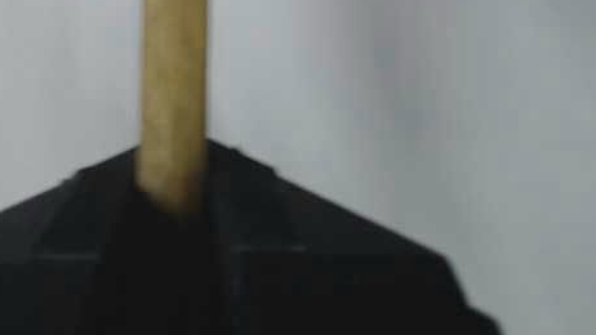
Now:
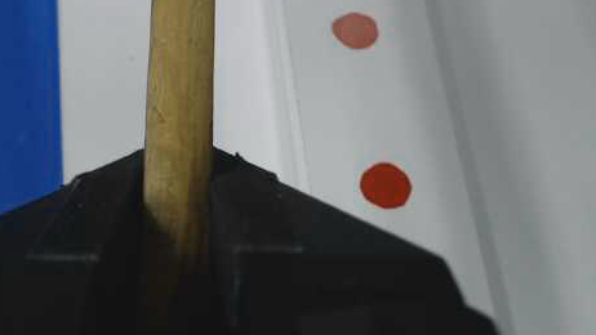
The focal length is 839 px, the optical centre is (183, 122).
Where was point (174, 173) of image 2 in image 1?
moved
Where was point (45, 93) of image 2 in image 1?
out of view
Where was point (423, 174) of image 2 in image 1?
out of view
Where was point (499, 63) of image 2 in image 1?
out of view
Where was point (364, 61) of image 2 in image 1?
out of view
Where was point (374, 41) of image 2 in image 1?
out of view
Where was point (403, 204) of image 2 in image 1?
out of view
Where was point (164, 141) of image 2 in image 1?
moved
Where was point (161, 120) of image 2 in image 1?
moved
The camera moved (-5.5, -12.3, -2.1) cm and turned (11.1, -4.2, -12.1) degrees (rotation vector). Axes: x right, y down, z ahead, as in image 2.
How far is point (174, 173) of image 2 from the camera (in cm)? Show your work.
Match in image 1: it moved, so can't triangulate
Estimated depth ≈ 12.4 cm
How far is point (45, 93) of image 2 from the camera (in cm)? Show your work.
Match in image 1: out of view, so can't triangulate
Estimated depth ≈ 31.8 cm
